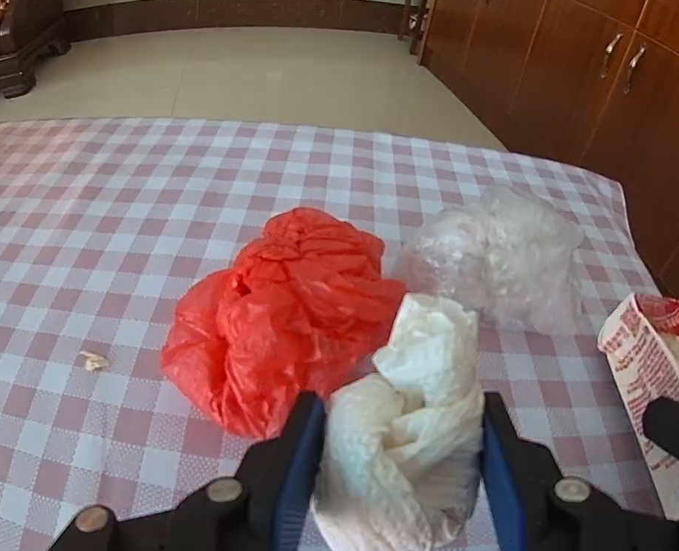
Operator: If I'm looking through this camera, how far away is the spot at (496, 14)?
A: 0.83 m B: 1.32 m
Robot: B
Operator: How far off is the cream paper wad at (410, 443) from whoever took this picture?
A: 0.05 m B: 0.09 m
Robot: B
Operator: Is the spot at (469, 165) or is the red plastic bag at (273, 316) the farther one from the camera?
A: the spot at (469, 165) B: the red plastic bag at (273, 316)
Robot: A
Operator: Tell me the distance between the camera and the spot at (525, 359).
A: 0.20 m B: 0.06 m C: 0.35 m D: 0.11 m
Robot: A
